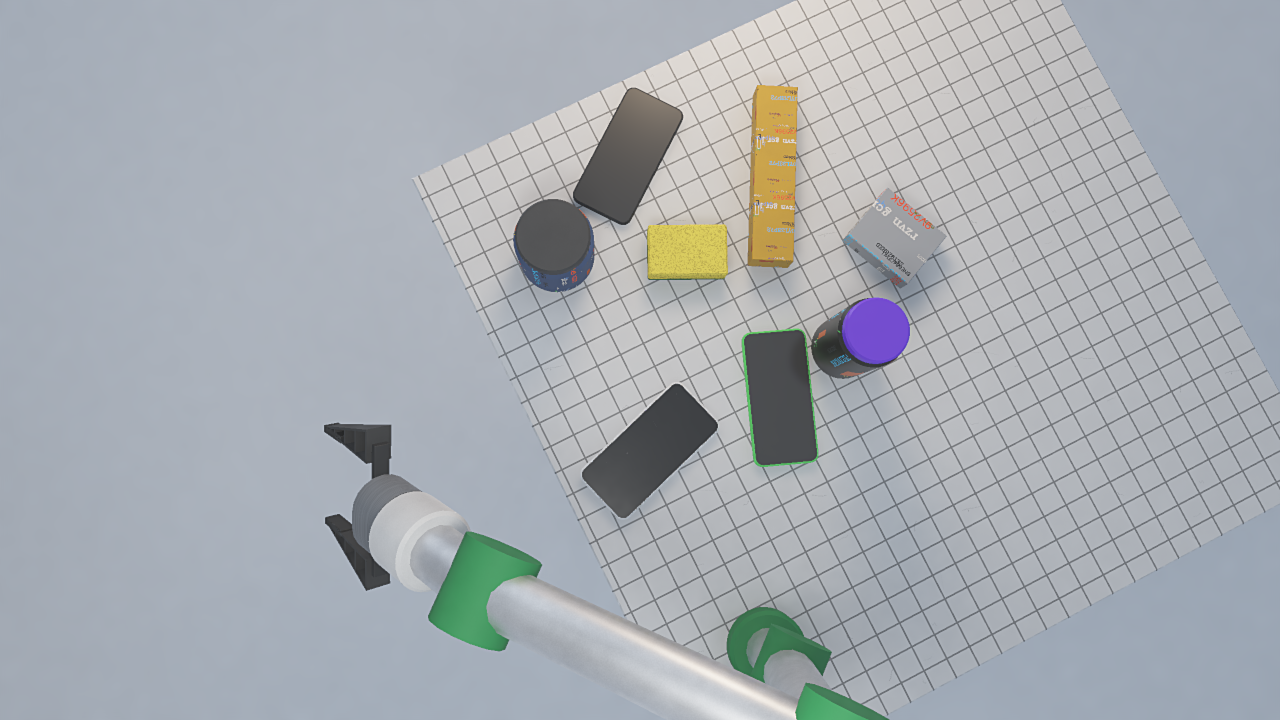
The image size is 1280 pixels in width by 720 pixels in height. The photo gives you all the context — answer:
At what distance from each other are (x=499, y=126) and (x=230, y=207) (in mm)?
566

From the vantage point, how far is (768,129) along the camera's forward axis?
1084 mm

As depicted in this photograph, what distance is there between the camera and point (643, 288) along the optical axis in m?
1.095

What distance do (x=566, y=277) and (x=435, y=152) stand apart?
1.094 metres

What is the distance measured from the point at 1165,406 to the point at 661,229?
605 millimetres

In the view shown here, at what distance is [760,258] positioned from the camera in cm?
106.7

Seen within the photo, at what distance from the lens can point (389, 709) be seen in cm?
187.1

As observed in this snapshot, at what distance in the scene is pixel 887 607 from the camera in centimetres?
106.7

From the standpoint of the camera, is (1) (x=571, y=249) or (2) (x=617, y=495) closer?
(1) (x=571, y=249)

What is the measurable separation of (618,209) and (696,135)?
5.00 inches

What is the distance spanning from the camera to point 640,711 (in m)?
1.889

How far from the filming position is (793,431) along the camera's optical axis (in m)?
1.076

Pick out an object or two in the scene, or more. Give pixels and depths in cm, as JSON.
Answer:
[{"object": "jar", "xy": [860, 338], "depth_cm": 94.6}]

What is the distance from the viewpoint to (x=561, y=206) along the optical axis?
100.0 cm

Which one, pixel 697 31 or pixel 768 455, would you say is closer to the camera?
pixel 768 455

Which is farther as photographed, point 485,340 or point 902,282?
point 485,340

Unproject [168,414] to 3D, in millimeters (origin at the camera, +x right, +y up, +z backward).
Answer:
(-927, -107, -1916)

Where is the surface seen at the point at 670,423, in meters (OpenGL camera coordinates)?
(0.034, -0.070, -1.072)
